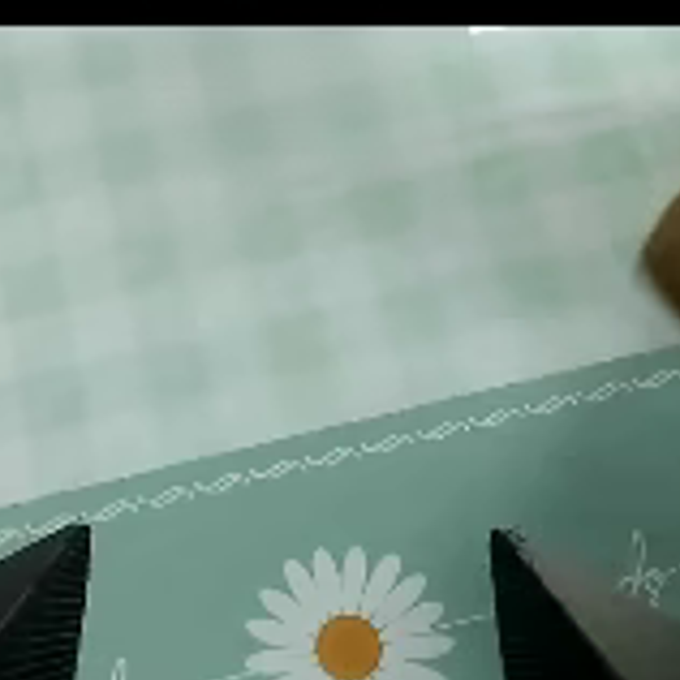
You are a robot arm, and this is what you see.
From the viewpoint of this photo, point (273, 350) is 0.647 meters away.
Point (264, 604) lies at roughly 0.593 meters from the camera.
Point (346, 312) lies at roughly 0.657 meters from the camera.
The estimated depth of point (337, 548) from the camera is 0.605 meters.
